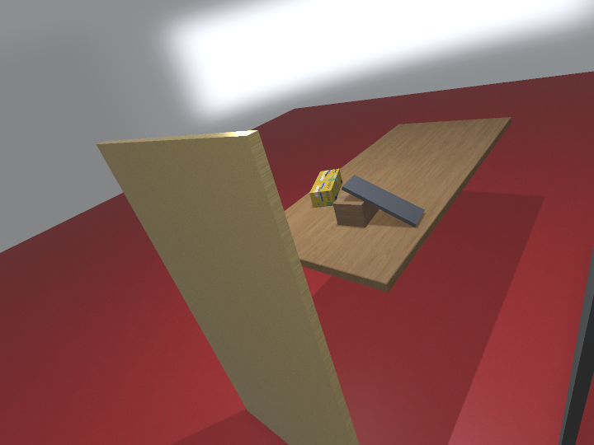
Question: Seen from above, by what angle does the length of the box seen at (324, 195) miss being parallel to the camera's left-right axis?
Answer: about 74 degrees

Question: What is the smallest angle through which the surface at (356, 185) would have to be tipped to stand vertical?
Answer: about 61 degrees

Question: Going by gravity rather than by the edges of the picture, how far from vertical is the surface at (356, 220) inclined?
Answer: about 0 degrees

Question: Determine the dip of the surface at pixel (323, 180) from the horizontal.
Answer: about 0 degrees

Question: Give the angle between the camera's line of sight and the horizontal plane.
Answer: about 28 degrees

